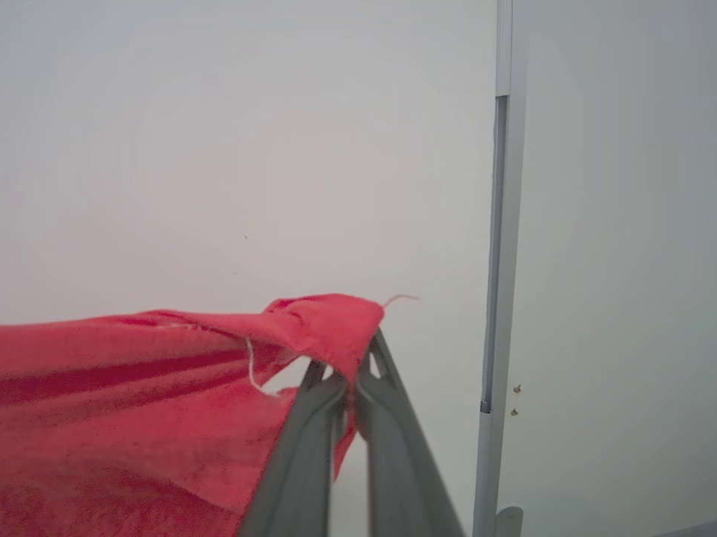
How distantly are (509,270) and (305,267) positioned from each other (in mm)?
254

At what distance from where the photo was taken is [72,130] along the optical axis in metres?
0.34

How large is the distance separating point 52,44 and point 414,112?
357mm

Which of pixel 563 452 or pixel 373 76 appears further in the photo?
pixel 563 452

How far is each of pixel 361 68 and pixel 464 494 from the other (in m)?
0.49

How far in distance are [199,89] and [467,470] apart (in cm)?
50.0

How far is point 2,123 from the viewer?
0.33 meters

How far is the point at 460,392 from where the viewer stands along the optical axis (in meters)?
0.41

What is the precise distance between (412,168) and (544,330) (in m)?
0.27

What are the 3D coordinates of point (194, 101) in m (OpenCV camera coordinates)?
(-0.158, -0.161, 0.347)

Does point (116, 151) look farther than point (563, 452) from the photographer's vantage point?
No

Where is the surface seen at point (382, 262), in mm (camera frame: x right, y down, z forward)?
(26, -6, 403)

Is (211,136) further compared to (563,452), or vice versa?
(563,452)

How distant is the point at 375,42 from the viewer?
1.223 ft

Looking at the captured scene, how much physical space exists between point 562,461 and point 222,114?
2.008 feet

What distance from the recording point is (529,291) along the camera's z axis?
47.0cm

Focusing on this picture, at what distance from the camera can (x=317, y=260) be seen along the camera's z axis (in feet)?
1.30

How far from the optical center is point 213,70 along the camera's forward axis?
0.35 metres

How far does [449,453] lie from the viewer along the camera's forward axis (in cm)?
41.7

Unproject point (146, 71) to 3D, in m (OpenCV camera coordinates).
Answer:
(-0.201, -0.187, 0.336)

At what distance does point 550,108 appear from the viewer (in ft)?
1.43
